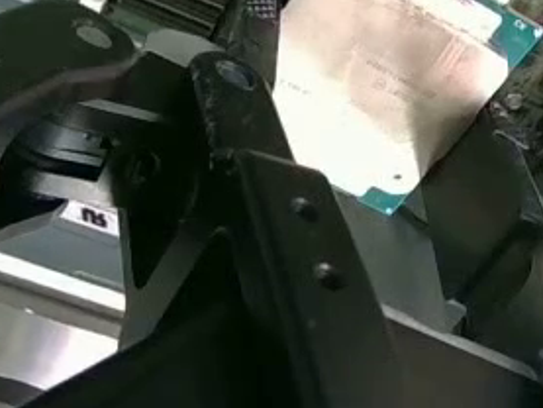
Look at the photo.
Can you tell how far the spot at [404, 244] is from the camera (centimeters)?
31.9 centimeters.

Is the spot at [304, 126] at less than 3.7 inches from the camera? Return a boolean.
False

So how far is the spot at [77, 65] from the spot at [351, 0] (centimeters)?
5.7 centimeters.

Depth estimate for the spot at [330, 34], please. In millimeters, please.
137 millimeters.

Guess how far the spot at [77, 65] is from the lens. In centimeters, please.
9.6 centimeters.

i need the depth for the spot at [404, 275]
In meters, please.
0.303 meters.

